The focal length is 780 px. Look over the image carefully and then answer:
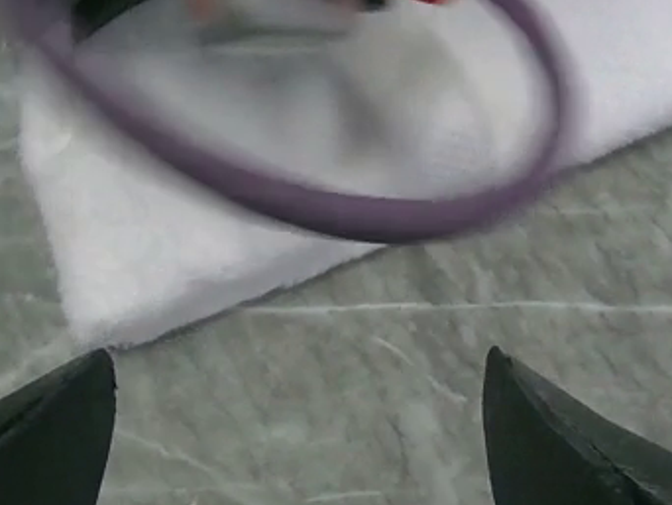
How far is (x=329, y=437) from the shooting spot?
31.3 centimetres

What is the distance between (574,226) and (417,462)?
117 millimetres

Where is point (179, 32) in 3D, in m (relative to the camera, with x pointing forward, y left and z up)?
(0.338, 0.068, 0.096)

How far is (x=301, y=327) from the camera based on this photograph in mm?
320

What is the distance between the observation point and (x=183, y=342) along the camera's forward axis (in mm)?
321

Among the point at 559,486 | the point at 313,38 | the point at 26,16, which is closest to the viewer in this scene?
the point at 559,486

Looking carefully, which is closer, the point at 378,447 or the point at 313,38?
the point at 313,38

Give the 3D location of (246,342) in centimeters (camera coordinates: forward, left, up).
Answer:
(32.0, 3.7, -3.8)

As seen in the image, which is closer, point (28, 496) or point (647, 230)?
point (28, 496)

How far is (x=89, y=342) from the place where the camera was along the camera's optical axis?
12.53 inches

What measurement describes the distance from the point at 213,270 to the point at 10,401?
0.635ft

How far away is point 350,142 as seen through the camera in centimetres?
32.1

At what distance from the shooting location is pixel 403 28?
0.33 meters

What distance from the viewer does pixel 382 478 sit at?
310mm

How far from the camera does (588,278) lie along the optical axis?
12.59 inches

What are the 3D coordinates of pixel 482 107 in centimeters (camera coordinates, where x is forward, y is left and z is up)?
(32.1, -6.0, 6.0)

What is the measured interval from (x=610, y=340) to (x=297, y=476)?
0.14 m

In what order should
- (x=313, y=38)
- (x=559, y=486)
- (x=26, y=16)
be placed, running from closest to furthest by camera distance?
1. (x=559, y=486)
2. (x=313, y=38)
3. (x=26, y=16)

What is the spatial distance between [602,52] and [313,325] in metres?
0.17

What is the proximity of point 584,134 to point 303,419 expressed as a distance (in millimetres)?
165

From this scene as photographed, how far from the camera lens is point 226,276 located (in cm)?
31.0

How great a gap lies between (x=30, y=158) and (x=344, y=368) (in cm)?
16.1

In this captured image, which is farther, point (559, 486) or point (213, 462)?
point (213, 462)
